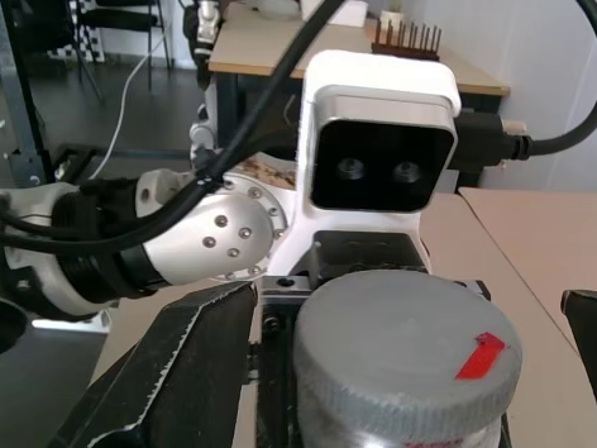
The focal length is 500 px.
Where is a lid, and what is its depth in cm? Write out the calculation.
Location: (406, 341)
Opposite edges: (296, 327), (515, 385)
Size in the image = √((515 − 296)² + (385 − 327)²) = 227 px
Physical size ≈ 4.1 cm
Depth = focal length × physical size ÷ size in the image = 500 × 4.1 ÷ 227 = 9.0 cm
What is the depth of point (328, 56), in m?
0.144
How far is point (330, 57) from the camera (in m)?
0.144
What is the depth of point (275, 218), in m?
0.240
